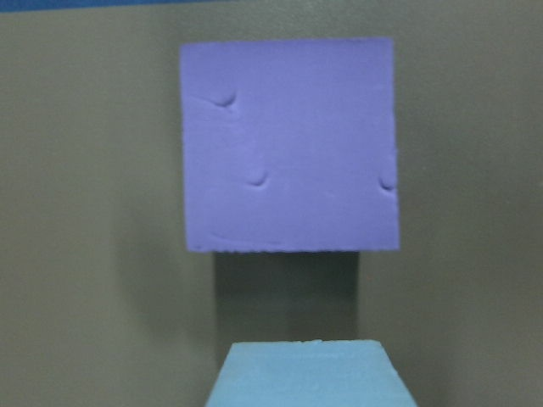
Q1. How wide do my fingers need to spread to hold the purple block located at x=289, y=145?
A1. 0.060 m

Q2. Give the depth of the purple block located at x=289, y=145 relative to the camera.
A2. 0.111 m

